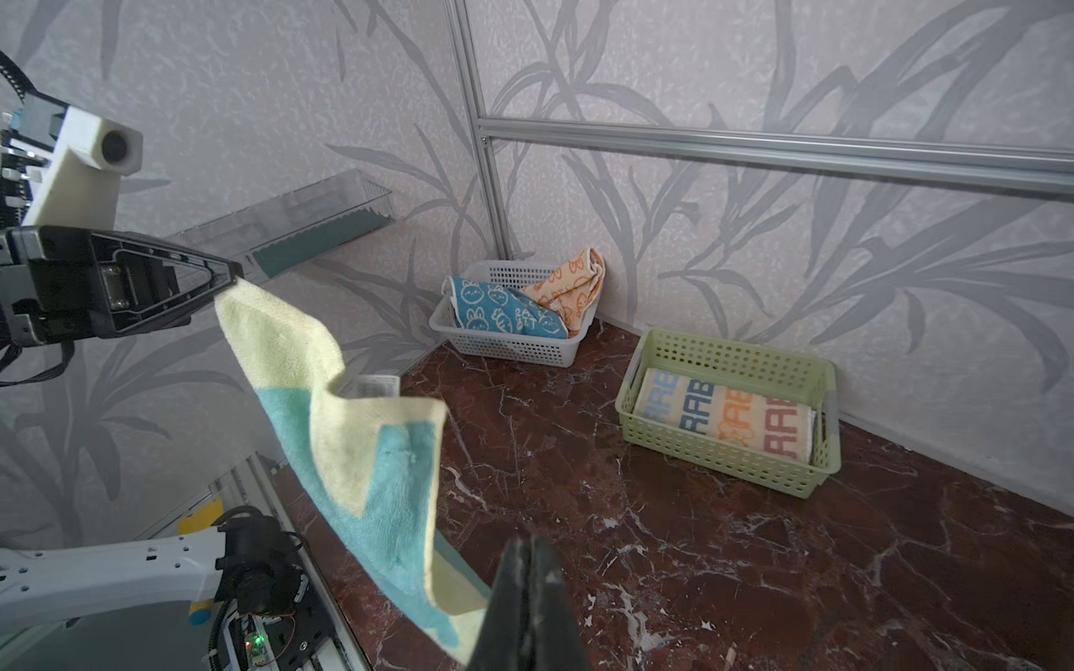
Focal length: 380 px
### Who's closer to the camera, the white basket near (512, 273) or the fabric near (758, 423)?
The fabric

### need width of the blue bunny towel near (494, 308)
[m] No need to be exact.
0.10 meters

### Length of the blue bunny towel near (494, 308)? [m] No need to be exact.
0.25 meters

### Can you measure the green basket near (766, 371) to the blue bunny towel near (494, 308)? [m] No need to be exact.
0.53 meters

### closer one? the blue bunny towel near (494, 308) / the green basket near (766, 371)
The green basket

